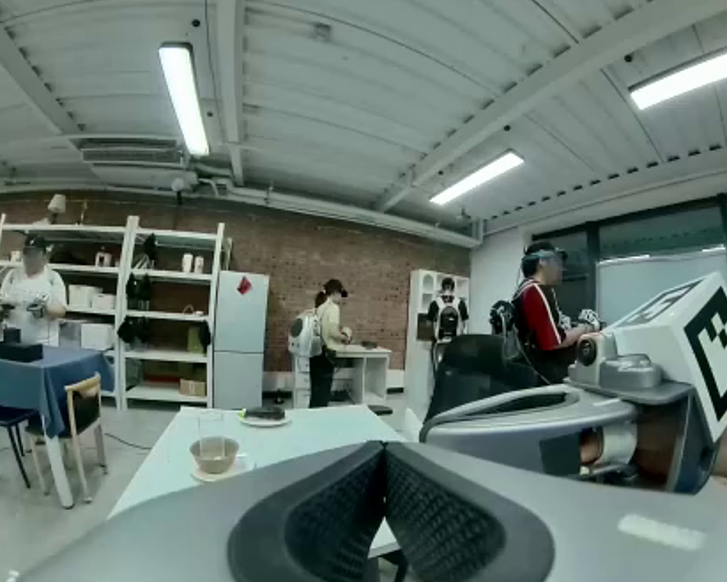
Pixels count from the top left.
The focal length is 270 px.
### Locate a plate with one point. Not visible? Then just say 'absent'.
(266, 423)

### How far away from the viewer does pixel (466, 386) sit? No need to be exact.
1.1 m

### Work out how far pixel (329, 241) is from the camera's viewpoint. No need to be exact.
3.7 m

